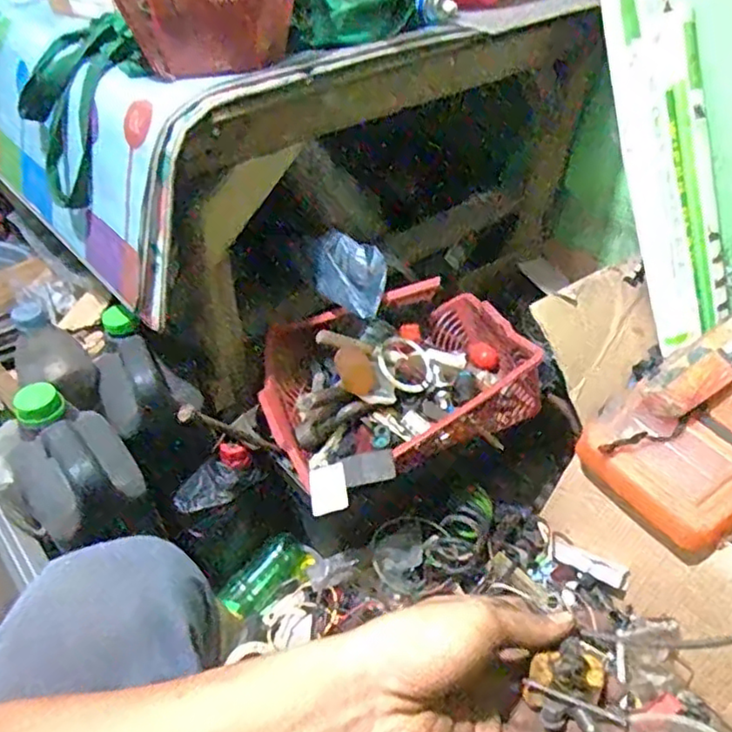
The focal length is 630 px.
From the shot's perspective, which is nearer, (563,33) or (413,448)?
(413,448)

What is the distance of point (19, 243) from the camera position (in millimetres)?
1300

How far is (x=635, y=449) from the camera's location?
0.759m

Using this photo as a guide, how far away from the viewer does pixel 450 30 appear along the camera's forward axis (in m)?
0.745

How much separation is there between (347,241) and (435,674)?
0.554 m

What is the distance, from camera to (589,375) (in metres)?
0.863

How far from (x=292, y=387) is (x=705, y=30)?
2.373 ft

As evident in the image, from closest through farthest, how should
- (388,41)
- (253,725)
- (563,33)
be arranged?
(253,725) < (388,41) < (563,33)

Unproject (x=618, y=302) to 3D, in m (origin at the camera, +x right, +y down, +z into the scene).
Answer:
(0.359, -0.090, 0.904)

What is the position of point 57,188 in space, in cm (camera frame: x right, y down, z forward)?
(-36.6, -21.0, 75.3)

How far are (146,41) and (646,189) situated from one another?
0.645 metres

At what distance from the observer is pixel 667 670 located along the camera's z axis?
75.3 cm

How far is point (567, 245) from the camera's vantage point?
42.89 inches

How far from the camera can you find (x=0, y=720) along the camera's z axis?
28.4 cm

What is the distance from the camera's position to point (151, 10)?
595 mm

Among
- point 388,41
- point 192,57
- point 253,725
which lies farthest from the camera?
point 388,41

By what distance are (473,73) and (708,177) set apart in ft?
1.241

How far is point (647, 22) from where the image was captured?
2.774ft

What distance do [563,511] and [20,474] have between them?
0.683m

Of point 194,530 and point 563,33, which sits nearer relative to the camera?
point 194,530

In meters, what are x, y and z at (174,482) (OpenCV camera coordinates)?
(-0.231, 0.141, 0.752)

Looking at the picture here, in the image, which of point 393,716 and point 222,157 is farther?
point 222,157

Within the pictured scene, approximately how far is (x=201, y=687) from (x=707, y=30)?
0.974m
